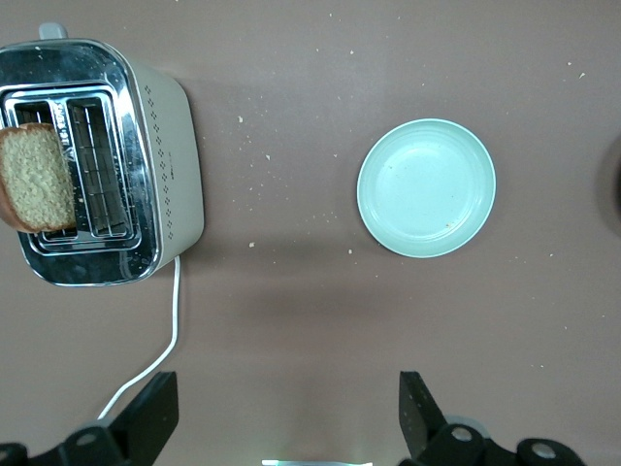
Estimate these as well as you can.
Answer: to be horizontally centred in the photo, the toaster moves right.
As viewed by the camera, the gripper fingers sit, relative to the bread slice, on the right.
